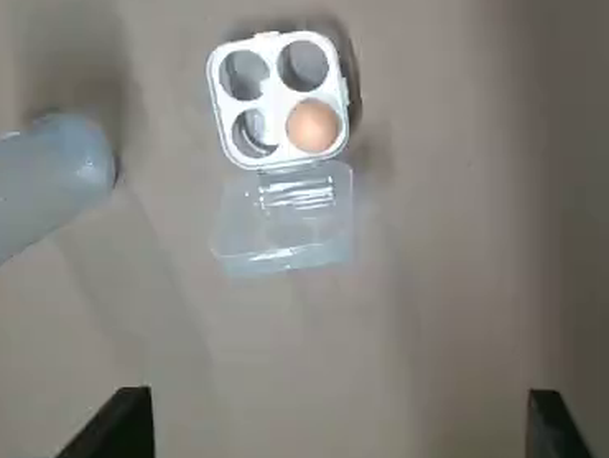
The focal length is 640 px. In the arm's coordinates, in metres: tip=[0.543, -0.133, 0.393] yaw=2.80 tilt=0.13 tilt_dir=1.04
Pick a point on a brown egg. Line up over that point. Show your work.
Brown egg: at (311, 121)
Going straight down, the gripper lands at: (387, 134)
Error right in the image ~ -0.055 m
Error up in the image ~ 0.019 m
Image right, in the arm's axes = (cos(yaw), sin(yaw)) = (cos(2.80), sin(2.80)) = (-0.942, 0.335)
Image up, in the arm's axes = (-sin(yaw), cos(yaw)) = (-0.335, -0.942)
Move = error right * image right + error up * image up = -0.055 * (-0.942, 0.335) + 0.019 * (-0.335, -0.942) = (0.045, -0.036) m
Goal = tip + move = (0.543, -0.133) + (0.045, -0.036) = (0.588, -0.169) m
Length of the move = sqrt(0.045**2 + (-0.036)**2) = 0.058 m
Already lined up (within 0.02 m)? 0.058 >= 0.02, so no
